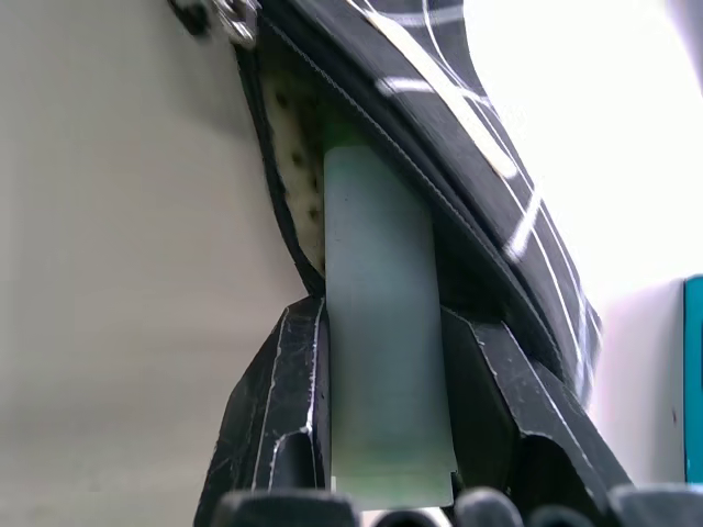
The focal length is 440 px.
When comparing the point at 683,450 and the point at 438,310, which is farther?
the point at 683,450

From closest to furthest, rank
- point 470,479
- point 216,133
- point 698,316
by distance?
point 470,479
point 216,133
point 698,316

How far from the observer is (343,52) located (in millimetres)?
71

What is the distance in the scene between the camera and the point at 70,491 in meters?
0.09

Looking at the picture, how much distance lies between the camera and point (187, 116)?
10.0cm

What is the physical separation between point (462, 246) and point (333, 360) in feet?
0.10

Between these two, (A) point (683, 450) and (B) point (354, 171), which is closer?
(B) point (354, 171)

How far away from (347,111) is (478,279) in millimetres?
37

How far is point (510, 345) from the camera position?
0.07 metres

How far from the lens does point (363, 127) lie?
0.07 m

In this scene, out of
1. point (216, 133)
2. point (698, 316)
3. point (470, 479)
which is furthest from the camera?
point (698, 316)

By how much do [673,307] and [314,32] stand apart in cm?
28.0

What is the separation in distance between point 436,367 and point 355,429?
0.063 ft

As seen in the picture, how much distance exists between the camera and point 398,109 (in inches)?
2.84

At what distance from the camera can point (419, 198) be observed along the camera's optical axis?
8.9cm

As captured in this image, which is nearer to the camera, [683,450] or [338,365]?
[338,365]

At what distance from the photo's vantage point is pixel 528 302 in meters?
0.07

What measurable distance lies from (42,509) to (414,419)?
2.91 inches

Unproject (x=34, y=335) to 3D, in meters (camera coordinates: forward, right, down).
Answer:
(0.083, -0.061, 0.014)

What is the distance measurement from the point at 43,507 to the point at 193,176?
0.07 metres

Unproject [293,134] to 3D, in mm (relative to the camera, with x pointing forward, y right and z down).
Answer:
(94, -11, -28)

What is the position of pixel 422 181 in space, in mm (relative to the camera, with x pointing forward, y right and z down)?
(73, 13, -14)

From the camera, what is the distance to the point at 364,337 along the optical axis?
8.2 centimetres
